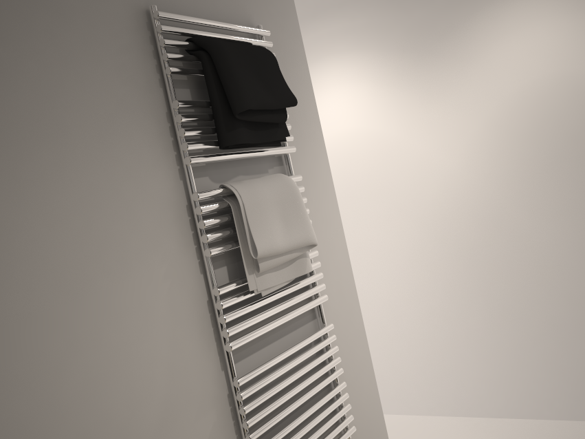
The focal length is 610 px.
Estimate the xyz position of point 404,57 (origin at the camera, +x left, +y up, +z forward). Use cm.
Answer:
(-60, 86, 323)

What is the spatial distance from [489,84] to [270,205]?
1.85m

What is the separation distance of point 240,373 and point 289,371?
0.21 meters

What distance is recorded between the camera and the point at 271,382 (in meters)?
1.66

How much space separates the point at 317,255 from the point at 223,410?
0.57 meters

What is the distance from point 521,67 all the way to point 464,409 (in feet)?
5.98

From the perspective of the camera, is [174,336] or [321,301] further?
[321,301]

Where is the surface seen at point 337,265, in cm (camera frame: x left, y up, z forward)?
(-15, -15, 203)

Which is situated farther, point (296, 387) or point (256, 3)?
point (256, 3)

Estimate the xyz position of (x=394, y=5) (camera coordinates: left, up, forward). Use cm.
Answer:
(-54, 114, 321)

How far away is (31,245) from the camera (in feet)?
3.73

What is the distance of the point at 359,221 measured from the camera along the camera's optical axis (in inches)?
139

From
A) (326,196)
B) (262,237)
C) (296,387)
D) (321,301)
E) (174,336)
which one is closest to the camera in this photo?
(174,336)

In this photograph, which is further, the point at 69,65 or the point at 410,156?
the point at 410,156

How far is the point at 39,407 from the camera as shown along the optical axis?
1105 millimetres

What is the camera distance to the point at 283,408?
5.52 ft

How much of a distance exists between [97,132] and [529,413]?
274cm

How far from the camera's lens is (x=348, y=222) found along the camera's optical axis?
3.57 meters

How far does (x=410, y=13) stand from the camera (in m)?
3.17

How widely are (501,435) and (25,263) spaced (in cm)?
265

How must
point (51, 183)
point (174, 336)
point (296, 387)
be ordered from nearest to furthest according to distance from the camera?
1. point (51, 183)
2. point (174, 336)
3. point (296, 387)

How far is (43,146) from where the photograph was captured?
119cm

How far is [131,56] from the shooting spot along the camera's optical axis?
1414mm
